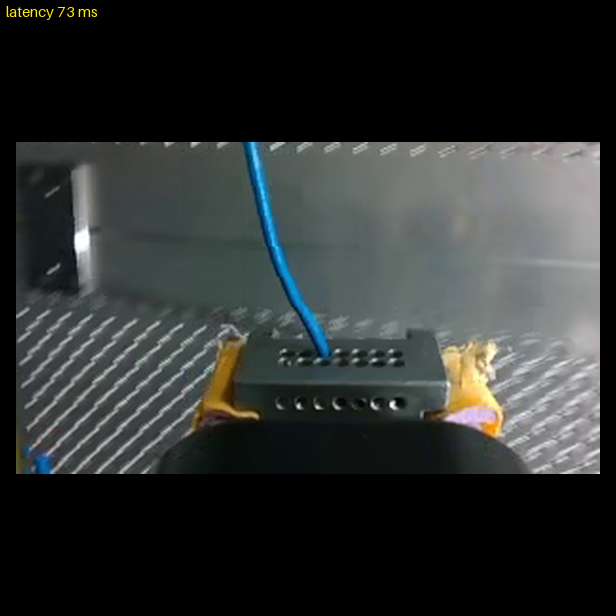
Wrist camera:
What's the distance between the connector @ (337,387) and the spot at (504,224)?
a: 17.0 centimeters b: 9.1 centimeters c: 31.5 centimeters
c
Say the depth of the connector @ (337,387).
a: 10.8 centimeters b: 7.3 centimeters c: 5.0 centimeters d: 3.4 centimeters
a
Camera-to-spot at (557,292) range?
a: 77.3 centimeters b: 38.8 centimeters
b
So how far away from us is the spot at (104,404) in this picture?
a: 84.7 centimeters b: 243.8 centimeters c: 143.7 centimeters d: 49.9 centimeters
d
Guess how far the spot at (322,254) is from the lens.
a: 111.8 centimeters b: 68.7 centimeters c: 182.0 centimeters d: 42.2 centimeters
d
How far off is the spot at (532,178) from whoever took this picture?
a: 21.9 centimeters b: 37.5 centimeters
b
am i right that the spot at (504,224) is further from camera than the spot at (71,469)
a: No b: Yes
a
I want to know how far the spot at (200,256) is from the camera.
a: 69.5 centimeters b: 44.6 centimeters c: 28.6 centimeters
b
